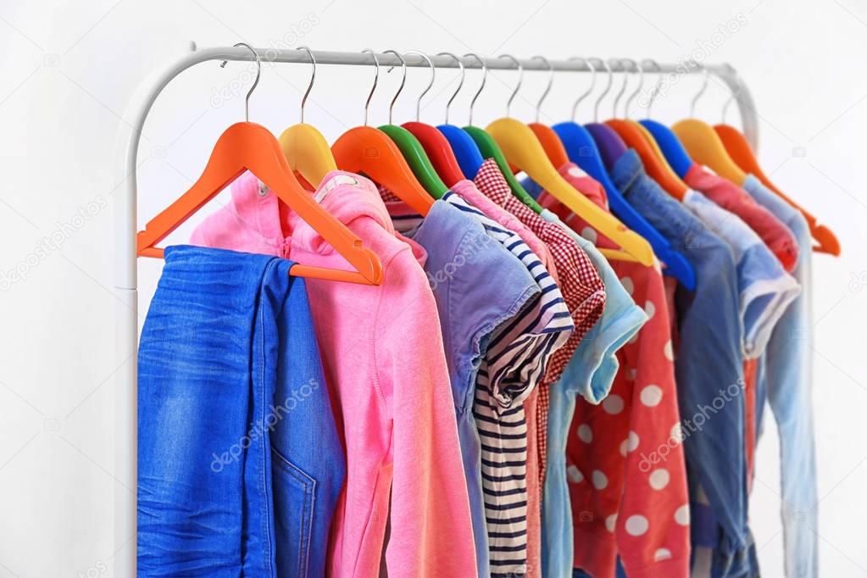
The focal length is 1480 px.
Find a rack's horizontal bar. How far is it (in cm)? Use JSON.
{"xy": [452, 64], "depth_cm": 188.7}
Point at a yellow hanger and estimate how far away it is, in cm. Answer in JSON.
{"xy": [559, 186], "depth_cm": 188.4}
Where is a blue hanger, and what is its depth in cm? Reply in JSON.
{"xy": [616, 200], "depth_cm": 197.0}
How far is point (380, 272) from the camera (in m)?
1.58
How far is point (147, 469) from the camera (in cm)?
166.6
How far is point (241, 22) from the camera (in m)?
2.29
